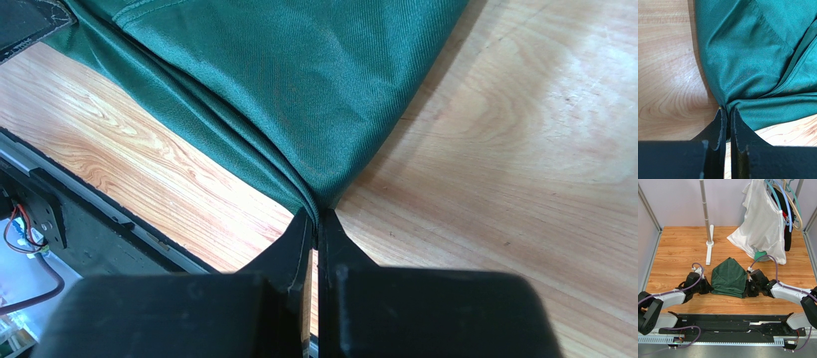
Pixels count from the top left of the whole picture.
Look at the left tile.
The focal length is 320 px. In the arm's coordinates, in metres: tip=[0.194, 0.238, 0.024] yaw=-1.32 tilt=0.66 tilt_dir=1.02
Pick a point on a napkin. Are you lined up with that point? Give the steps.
Napkin: at (299, 82)
Where the gripper would land if it went straight down: (327, 201)
Gap right in the picture ≈ -0.011 m
Gap up in the picture ≈ 0.058 m
Picture right, in the arm's axes = (cos(yaw), sin(yaw)) = (cos(-1.32), sin(-1.32)) = (0.248, -0.969)
Picture up, in the arm's axes = (-sin(yaw), cos(yaw)) = (0.969, 0.248)
Move = gap right × picture right + gap up × picture up = -0.011 × (0.248, -0.969) + 0.058 × (0.969, 0.248) = (0.053, 0.025) m
Goal = tip + move = (0.194, 0.238) + (0.053, 0.025) = (0.247, 0.263) m
Length of the move = √(0.053² + 0.025²) = 0.059 m
Lined up (within 0.02 m)? 0.059 ≥ 0.02, so no
